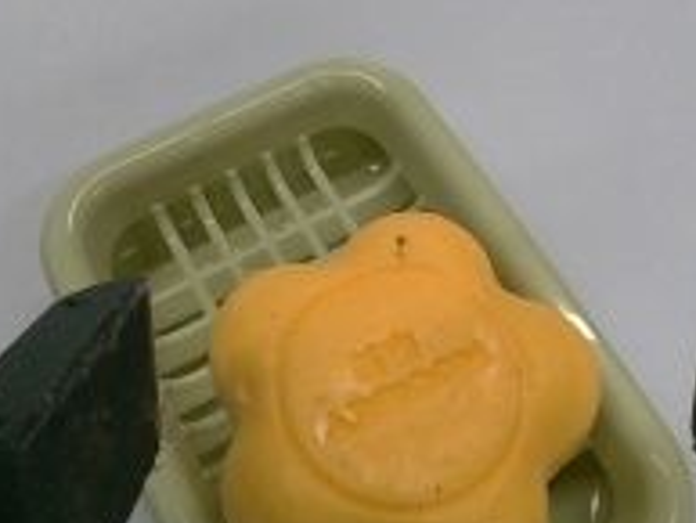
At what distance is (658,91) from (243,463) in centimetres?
15.4

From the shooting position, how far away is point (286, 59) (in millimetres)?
211

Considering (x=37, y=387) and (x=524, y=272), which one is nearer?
(x=37, y=387)

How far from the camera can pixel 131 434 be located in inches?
3.43

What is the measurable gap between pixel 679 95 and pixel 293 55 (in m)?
0.102

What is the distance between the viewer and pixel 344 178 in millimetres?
177

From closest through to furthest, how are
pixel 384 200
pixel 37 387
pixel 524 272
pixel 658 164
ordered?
1. pixel 37 387
2. pixel 524 272
3. pixel 384 200
4. pixel 658 164

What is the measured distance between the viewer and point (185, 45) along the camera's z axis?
0.212 m

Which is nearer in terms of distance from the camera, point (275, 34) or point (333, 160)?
point (333, 160)

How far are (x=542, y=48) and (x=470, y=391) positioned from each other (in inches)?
5.16

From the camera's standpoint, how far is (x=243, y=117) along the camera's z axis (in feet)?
0.544

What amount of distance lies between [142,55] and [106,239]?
7.1 cm

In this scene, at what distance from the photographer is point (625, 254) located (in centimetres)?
18.7

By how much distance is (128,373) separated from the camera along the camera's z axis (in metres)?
0.087

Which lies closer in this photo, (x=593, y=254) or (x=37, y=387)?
(x=37, y=387)

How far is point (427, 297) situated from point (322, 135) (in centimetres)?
7.0

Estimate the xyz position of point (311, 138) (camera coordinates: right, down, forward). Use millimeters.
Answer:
(-8, -27, 175)

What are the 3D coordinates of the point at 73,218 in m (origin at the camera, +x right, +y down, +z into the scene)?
(-0.054, -0.009, 0.155)

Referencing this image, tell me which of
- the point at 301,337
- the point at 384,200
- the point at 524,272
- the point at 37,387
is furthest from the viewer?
the point at 384,200

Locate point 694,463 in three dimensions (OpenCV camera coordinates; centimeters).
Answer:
(7.4, 4.3, 16.5)

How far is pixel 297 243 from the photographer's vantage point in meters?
0.170

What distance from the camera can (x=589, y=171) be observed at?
19.6cm

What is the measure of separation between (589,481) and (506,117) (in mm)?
97
